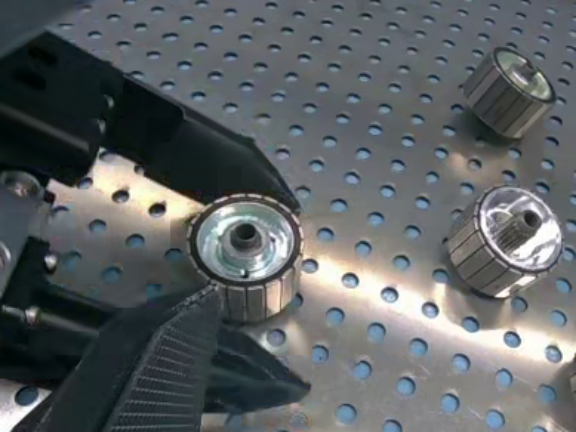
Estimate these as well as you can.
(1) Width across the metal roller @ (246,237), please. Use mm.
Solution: My estimate is 35 millimeters.
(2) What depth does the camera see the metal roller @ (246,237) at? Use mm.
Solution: 196 millimeters, roughly.
